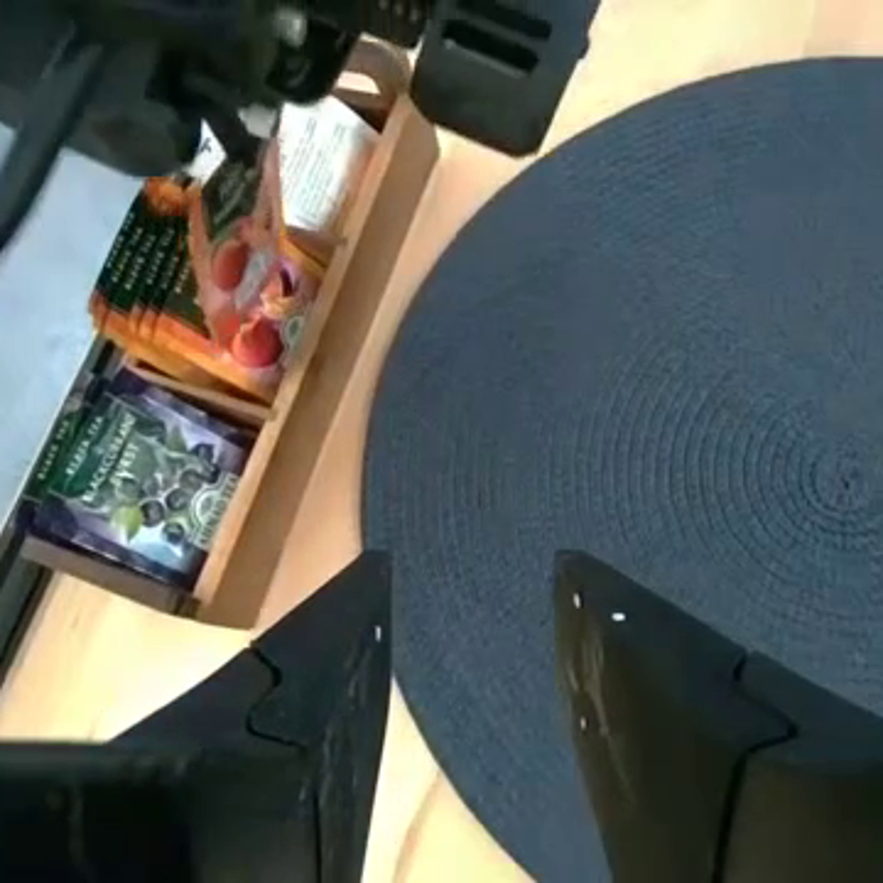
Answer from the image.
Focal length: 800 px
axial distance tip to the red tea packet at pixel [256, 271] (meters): 0.21
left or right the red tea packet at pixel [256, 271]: left
